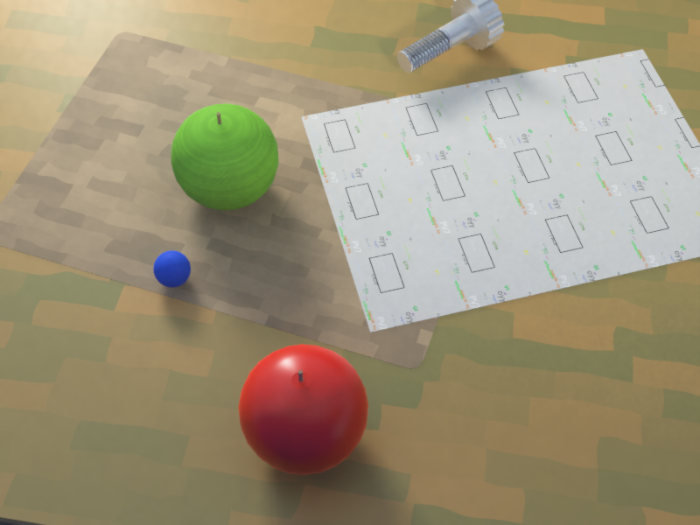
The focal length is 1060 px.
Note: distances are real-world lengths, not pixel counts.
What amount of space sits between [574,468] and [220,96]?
16.24 inches

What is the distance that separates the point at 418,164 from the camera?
0.827 meters

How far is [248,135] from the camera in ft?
2.475

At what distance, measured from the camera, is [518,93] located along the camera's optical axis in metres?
0.870

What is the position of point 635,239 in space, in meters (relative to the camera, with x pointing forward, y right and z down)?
(0.784, 0.211, -0.017)

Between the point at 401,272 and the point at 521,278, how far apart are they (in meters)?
0.086

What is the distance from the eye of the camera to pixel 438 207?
80.2 centimetres

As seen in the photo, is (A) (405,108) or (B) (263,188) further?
(A) (405,108)

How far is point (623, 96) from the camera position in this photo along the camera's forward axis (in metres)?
0.867

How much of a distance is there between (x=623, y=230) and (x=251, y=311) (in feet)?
0.924

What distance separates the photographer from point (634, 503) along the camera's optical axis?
2.188ft

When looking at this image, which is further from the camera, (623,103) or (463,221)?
(623,103)

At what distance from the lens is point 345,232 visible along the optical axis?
2.589ft

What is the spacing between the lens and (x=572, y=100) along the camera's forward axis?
865mm

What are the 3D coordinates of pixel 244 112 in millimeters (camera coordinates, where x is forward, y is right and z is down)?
(768, -76, -109)

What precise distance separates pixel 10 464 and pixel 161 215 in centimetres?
21.6
